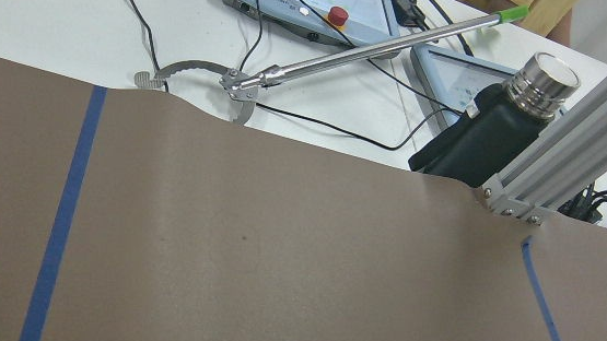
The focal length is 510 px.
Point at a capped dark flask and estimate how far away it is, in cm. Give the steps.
Location: (489, 132)
Endpoints: (473, 100), (522, 151)
Size in pixels = √((522 - 473)² + (151 - 100)²) = 71 px
Real size ≈ 6.5 cm
Distance from the camera = focal length × real size / size in pixels = 510 × 6.5 / 71 = 46.7 cm
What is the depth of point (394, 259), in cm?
40.8
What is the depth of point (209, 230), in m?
0.357
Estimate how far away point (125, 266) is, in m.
0.317
